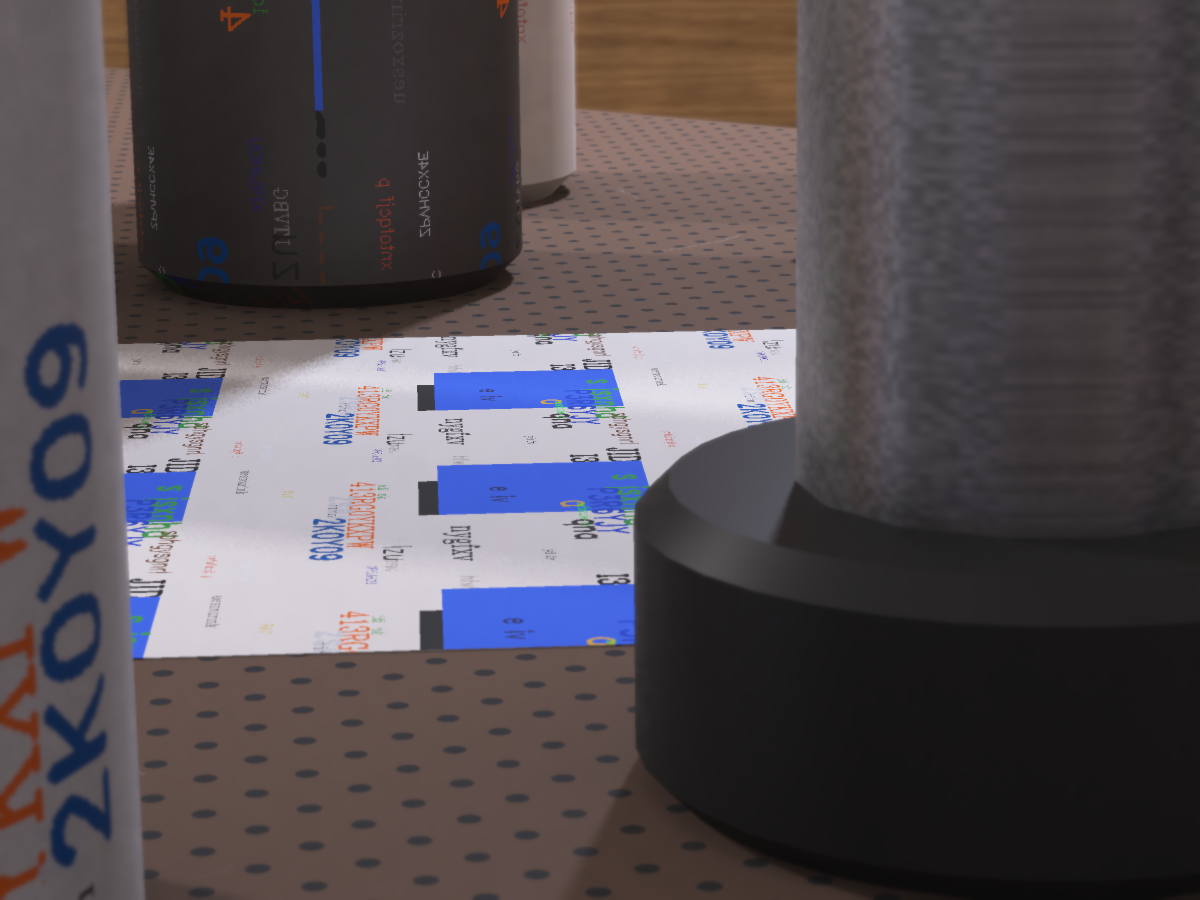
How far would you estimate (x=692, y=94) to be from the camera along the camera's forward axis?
2996 mm

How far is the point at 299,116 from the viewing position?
618 mm

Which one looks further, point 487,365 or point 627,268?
point 627,268

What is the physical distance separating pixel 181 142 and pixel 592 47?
2.367 metres

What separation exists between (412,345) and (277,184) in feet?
0.174

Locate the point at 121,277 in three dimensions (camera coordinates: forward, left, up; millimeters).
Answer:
(673, 107, 39)

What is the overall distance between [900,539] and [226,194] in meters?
0.333

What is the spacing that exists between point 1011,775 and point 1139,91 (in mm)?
71

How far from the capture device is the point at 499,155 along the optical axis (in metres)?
0.644

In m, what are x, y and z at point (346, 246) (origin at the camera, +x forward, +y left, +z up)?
(0.625, 0.053, 0.042)

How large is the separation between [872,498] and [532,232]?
1.338 feet

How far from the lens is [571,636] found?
15.87 inches

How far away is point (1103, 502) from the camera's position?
1.039ft

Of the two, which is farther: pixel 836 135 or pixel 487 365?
pixel 487 365

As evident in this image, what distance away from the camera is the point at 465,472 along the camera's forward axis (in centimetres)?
49.2

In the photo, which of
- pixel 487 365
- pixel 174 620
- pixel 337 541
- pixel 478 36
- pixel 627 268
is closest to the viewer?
pixel 174 620

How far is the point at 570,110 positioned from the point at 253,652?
397 millimetres

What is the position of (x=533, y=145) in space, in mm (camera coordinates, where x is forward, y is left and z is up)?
(761, 17, 77)

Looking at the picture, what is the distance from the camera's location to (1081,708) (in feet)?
0.991

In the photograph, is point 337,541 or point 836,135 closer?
point 836,135

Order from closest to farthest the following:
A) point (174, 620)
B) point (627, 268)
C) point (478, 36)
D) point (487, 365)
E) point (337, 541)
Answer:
point (174, 620) → point (337, 541) → point (487, 365) → point (478, 36) → point (627, 268)

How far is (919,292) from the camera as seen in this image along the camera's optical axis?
31.6 centimetres

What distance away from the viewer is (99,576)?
27.7 cm
